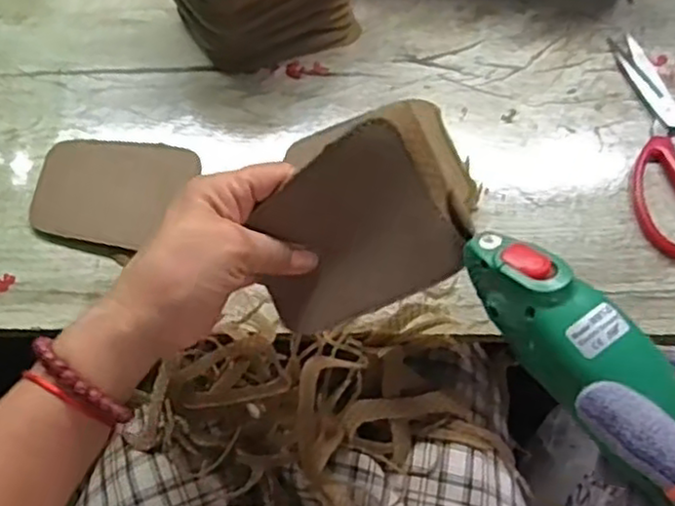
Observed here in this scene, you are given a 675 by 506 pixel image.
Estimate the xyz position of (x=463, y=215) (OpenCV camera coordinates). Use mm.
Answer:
(59, -16, 344)

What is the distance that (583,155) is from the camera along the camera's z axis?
21.23 inches

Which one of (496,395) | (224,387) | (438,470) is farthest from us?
(496,395)

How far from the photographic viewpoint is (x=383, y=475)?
47.1 centimetres

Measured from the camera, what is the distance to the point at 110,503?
17.35 inches

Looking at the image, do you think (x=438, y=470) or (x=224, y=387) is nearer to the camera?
(x=224, y=387)

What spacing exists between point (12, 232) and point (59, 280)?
5.1cm

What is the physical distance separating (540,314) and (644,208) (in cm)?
25.7

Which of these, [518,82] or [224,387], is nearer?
[224,387]

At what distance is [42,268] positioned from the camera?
0.472m

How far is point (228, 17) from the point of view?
50.9 cm

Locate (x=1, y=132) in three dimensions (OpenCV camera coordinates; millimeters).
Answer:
(-256, -92, 522)

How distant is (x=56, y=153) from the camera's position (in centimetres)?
49.9

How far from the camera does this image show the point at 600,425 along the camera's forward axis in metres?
0.286

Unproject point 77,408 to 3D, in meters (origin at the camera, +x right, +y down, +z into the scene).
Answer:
(-0.122, 0.073, 0.313)

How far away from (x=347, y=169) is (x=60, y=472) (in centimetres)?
20.5

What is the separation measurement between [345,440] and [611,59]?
0.361 metres

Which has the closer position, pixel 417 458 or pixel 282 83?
pixel 417 458

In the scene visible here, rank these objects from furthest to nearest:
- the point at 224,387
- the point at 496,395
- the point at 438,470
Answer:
the point at 496,395, the point at 438,470, the point at 224,387

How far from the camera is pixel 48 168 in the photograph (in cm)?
49.8

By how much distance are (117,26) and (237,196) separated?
295mm

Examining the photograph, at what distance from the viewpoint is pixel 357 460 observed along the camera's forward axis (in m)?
0.474

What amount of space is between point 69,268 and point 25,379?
0.170 m
